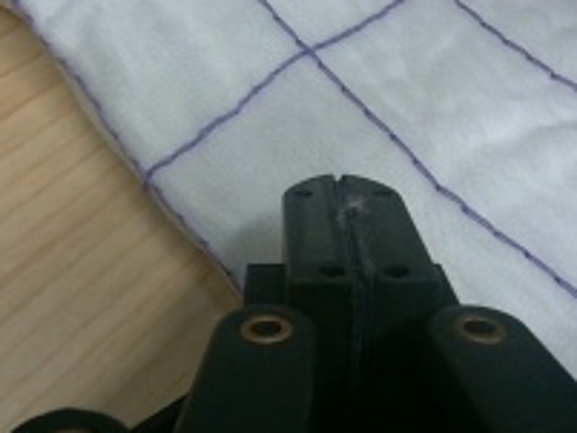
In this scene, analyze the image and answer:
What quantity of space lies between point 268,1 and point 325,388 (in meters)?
0.106

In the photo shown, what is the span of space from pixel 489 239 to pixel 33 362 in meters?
0.091

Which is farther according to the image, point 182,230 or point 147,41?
point 147,41

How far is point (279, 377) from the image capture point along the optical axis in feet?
0.212

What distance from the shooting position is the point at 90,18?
142 millimetres

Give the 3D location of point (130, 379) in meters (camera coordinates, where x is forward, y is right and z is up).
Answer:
(0.108, -0.027, -0.028)

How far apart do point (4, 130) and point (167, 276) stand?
4.7 centimetres

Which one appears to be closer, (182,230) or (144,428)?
(144,428)

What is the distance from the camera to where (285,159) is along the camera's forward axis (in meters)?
0.133

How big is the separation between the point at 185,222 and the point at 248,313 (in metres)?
0.051

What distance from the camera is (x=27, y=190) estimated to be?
121mm

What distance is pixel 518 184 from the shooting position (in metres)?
0.137

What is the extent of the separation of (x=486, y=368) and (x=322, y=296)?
0.070 feet

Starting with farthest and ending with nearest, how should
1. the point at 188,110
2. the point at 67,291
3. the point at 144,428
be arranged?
the point at 188,110, the point at 67,291, the point at 144,428

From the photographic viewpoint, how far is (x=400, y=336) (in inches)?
3.10

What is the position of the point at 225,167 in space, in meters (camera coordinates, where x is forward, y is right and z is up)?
(0.130, -0.013, 0.010)

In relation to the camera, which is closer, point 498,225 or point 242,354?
point 242,354

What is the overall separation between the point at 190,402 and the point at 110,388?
0.052 meters

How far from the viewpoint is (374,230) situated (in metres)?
0.090

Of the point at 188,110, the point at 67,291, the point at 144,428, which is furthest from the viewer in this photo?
the point at 188,110

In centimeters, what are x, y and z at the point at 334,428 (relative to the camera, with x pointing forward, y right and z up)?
(7.9, 0.6, -2.7)

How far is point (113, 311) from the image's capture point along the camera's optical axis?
0.369 ft

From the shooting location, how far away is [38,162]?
0.125m
